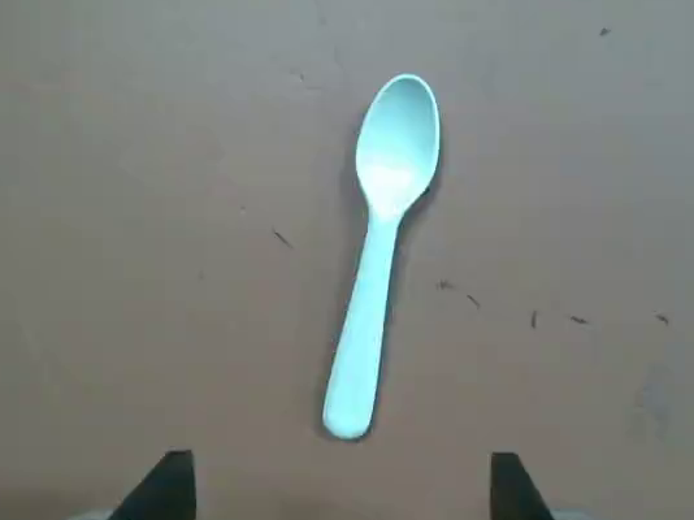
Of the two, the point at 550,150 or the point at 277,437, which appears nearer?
the point at 550,150

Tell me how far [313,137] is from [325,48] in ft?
0.117

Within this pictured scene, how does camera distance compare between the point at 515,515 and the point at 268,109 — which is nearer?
the point at 515,515

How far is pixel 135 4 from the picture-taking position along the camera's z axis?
0.217 m

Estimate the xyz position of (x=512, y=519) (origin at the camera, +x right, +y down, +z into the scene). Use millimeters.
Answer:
(37, 59, 109)

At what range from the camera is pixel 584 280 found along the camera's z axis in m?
0.210

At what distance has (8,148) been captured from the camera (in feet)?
0.761

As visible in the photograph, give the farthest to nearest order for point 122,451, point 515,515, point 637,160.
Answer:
point 122,451 → point 637,160 → point 515,515

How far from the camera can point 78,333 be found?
241 mm

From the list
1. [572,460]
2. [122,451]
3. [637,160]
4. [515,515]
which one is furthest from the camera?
[122,451]

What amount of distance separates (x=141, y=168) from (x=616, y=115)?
202mm

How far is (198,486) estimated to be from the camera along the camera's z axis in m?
0.245

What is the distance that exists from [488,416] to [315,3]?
192 mm

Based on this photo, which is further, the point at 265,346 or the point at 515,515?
the point at 265,346

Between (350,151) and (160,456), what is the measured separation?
0.172m

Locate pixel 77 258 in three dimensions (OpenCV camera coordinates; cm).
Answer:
(-12.3, -0.1, 23.5)

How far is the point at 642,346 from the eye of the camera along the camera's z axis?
0.692 feet

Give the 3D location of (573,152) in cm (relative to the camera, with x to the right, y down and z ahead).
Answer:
(9.4, -4.4, 20.4)

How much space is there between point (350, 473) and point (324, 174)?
0.139m

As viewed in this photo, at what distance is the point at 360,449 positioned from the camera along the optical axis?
0.233 meters

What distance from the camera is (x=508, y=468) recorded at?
120mm

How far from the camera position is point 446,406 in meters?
0.225

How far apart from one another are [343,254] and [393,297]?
0.029 m
